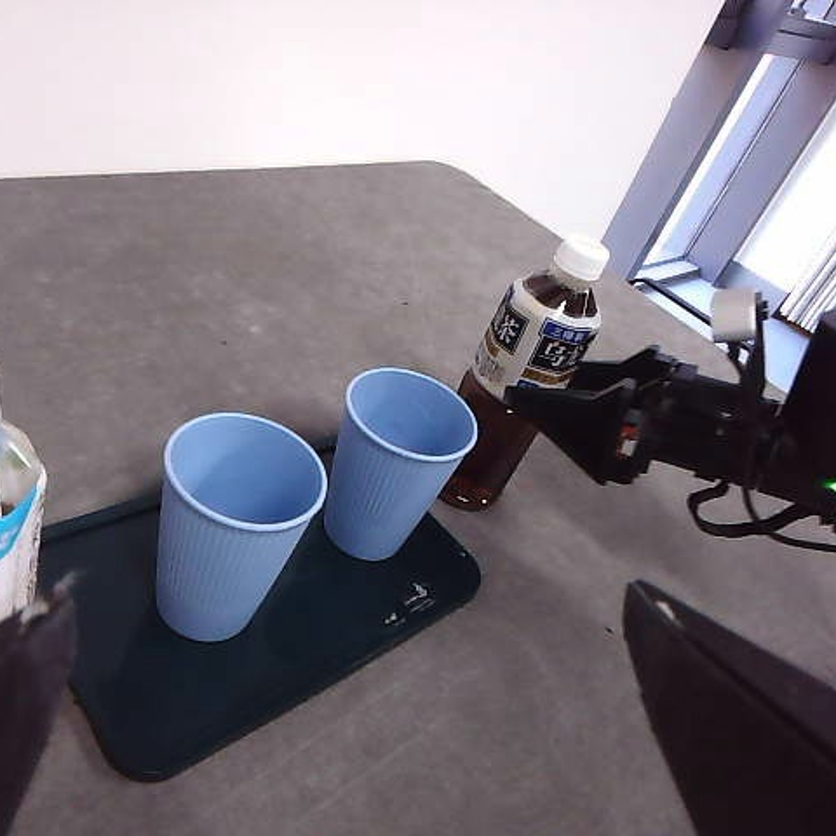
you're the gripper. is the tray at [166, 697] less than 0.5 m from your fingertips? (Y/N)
Y
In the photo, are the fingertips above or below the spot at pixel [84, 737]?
above
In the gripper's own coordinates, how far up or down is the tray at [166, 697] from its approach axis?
down by 0.207 m
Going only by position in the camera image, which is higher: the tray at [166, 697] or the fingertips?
the fingertips
